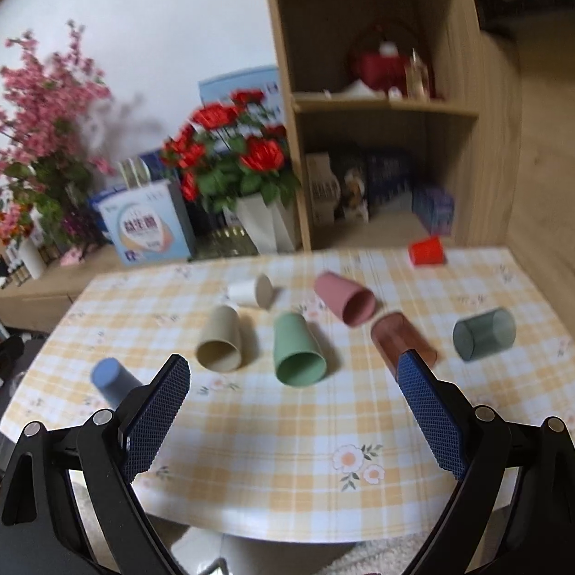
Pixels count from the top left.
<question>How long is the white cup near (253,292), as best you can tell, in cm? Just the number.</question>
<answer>8</answer>
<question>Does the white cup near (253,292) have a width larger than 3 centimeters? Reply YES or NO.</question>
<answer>YES</answer>
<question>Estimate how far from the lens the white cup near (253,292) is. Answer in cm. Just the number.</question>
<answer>51</answer>
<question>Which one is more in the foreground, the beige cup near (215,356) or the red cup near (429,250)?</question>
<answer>beige cup</answer>
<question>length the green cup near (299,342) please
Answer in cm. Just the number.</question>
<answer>11</answer>
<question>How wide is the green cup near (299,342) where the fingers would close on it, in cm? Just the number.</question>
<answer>6</answer>
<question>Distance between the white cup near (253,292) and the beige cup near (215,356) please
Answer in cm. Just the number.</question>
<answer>13</answer>
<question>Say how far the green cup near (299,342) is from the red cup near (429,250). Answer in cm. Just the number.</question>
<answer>37</answer>
